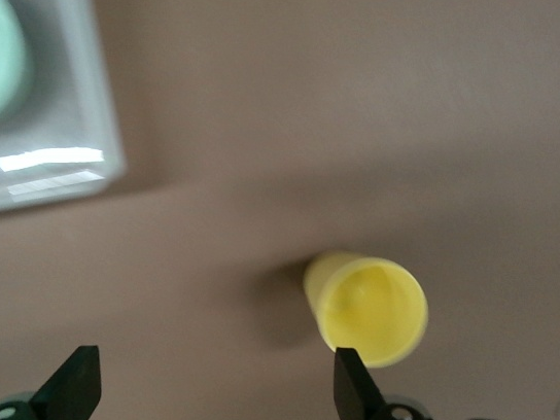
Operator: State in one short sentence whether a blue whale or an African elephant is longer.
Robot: A blue whale is longer than an African elephant.
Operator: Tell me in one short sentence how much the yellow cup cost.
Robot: I can't tell what the cup cost from a photo.
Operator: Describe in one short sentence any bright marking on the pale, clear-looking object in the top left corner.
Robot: It has shiny white streaks of reflected light near its lower edge.
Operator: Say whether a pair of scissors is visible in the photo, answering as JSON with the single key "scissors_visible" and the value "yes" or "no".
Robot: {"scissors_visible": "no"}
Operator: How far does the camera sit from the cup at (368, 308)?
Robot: Approximately 328 mm
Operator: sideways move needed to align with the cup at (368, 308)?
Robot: 114 mm right
